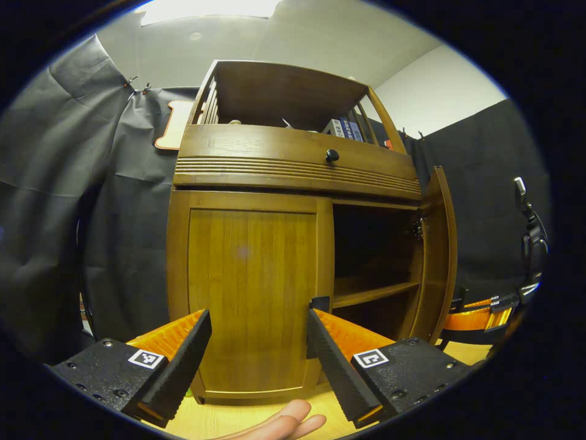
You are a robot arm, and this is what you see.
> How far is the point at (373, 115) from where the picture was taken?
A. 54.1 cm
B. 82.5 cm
B.
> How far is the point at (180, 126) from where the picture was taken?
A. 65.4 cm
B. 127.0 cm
A.
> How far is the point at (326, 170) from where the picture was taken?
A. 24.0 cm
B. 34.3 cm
B.
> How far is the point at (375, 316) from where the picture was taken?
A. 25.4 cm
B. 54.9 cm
B.
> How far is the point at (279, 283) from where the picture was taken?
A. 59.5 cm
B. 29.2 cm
B.
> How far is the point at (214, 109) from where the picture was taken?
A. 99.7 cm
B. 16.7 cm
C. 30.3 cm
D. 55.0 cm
D.
